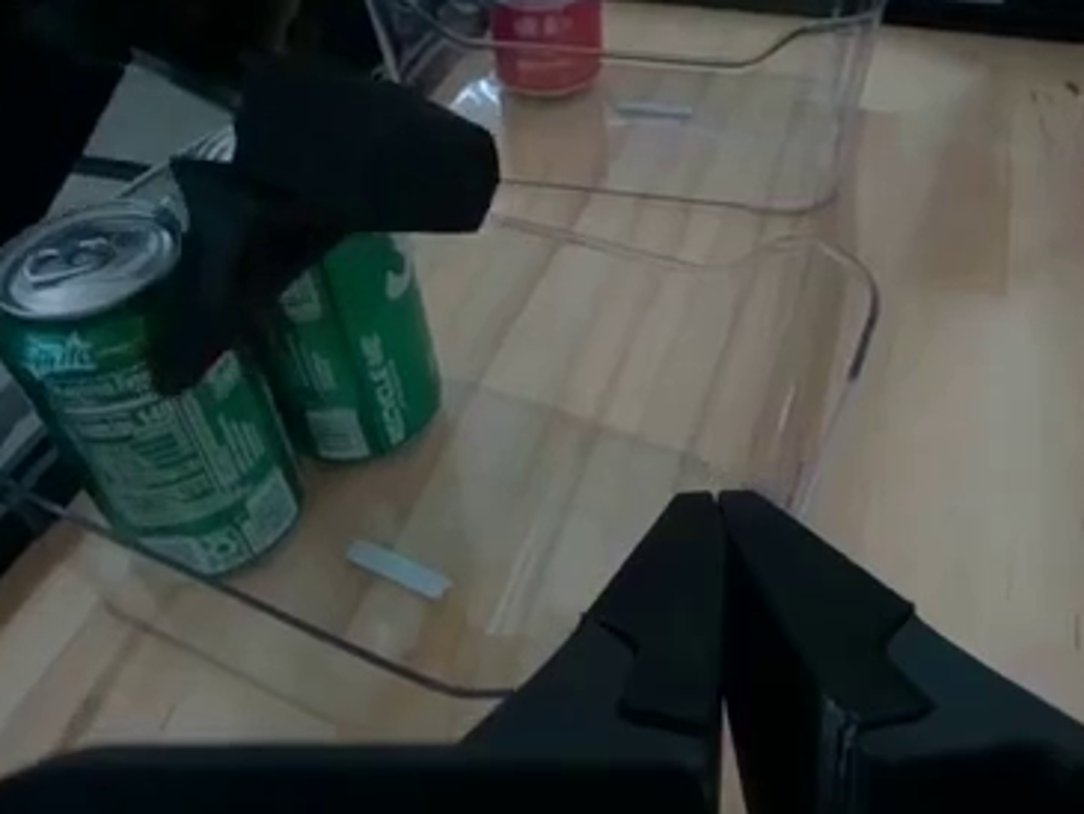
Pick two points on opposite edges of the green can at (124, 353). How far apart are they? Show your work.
Real size ≈ 12.3 cm
Edge pixels: (48, 222), (246, 563)
Size in the image = √((246 − 48)² + (563 − 222)²) = 394 px
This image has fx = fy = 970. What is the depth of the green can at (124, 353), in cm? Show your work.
Depth = focal length × real size / size in the image = 970 × 12.3 / 394 = 30.3 cm
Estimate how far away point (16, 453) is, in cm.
36.4
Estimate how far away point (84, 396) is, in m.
0.26
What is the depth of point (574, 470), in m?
0.37
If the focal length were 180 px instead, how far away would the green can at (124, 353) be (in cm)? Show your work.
Depth = focal length × real size / size in the image = 180 × 12.3 / 394 = 5.6 cm
